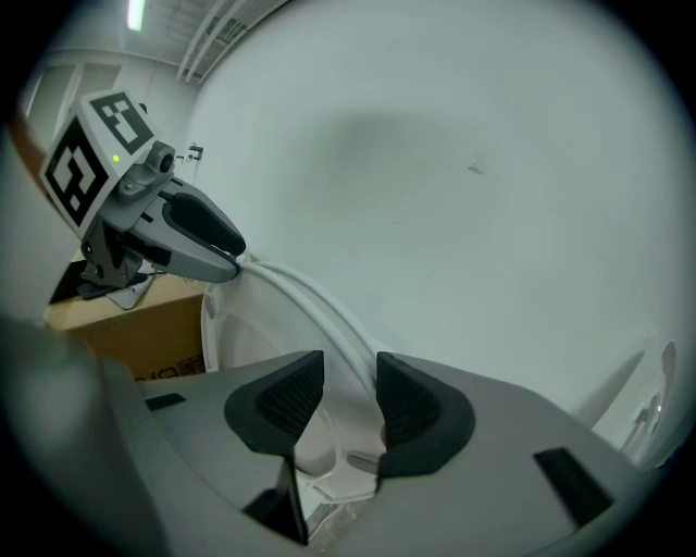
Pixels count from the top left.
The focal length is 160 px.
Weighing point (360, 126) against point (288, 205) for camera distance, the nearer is point (360, 126).
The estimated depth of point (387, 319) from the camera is 34 cm.
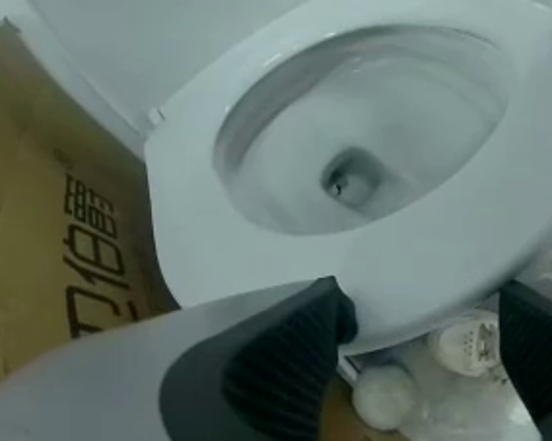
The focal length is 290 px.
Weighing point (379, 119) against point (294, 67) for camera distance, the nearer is point (294, 67).
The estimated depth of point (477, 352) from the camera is 37 cm.
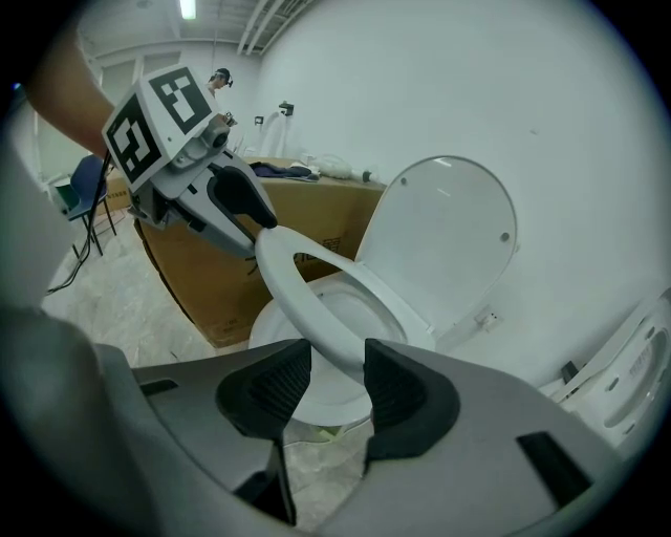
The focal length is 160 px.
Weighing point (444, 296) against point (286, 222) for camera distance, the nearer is point (444, 296).
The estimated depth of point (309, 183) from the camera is 38 cm.
